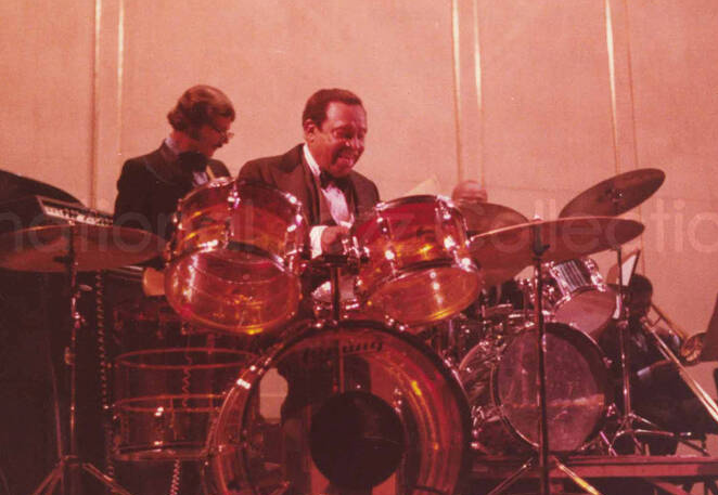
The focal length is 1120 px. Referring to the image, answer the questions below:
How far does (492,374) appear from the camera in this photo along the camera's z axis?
166 inches

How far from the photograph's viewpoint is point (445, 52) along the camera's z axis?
708cm

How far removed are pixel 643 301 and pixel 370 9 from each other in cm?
251

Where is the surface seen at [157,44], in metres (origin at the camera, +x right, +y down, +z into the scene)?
(-1.17, -1.18, 6.49)

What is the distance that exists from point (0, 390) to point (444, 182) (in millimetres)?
3573

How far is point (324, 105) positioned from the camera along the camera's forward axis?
14.0 feet

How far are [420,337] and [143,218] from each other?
1.35 metres

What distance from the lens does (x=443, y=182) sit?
695 cm

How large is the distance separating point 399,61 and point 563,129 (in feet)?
3.88

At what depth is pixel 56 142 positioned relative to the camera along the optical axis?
6.28 meters

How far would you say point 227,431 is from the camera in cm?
328

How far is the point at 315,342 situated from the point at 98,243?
2.61ft

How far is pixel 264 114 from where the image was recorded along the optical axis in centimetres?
667

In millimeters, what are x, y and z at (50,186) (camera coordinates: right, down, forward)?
(-1194, -235, 4313)

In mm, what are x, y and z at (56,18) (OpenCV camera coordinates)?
(-1719, -1303, 6333)

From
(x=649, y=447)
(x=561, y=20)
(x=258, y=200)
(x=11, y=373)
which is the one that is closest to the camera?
(x=258, y=200)

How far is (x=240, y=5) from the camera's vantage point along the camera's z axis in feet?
22.0

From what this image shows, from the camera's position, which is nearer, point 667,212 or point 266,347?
point 266,347

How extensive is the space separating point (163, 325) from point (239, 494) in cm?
72

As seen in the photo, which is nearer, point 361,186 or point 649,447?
point 361,186

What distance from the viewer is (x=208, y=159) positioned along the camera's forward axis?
181 inches

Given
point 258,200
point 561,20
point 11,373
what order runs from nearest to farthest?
point 258,200 < point 11,373 < point 561,20

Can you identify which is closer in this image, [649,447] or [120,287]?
[120,287]
